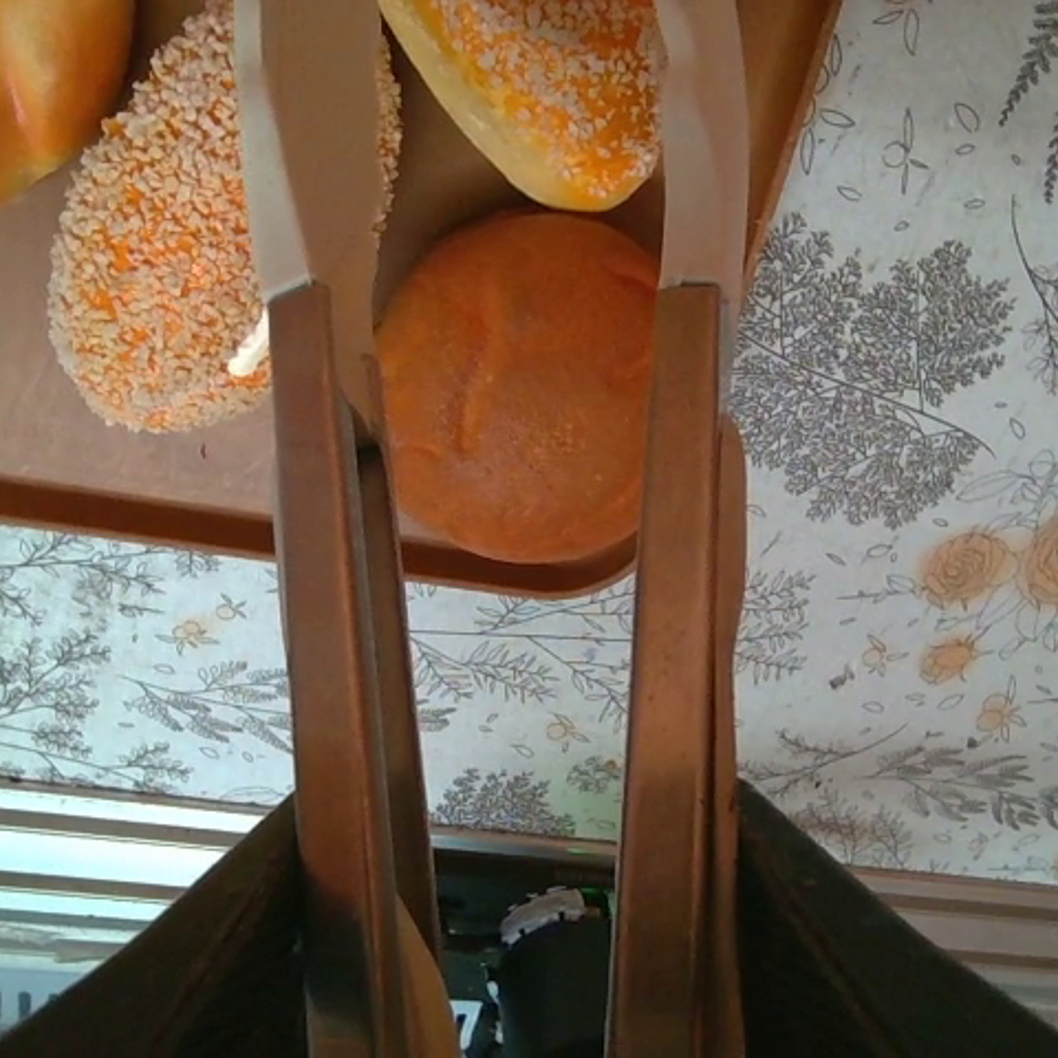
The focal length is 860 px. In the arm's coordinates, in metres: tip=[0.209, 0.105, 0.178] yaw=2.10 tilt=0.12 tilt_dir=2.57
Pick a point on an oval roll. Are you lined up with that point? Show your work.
Oval roll: at (532, 89)
Going straight down, the gripper lands at: (459, 467)
Offset right in the image ≈ 0.018 m
Offset up in the image ≈ 0.081 m
Image right, in the arm's axes = (cos(yaw), sin(yaw)) = (cos(2.10), sin(2.10)) = (-0.505, 0.863)
Image up, in the arm's axes = (-sin(yaw), cos(yaw)) = (-0.863, -0.505)
Move = offset right · image right + offset up · image up = 0.018 · (-0.505, 0.863) + 0.081 · (-0.863, -0.505) = (-0.079, -0.025) m
New position = tip + move = (0.209, 0.105) + (-0.079, -0.025) = (0.130, 0.080) m
Length of the move = √((-0.079)² + (-0.025)²) = 0.083 m
Lined up (within 0.02 m)? 0.083 ≥ 0.02, so no
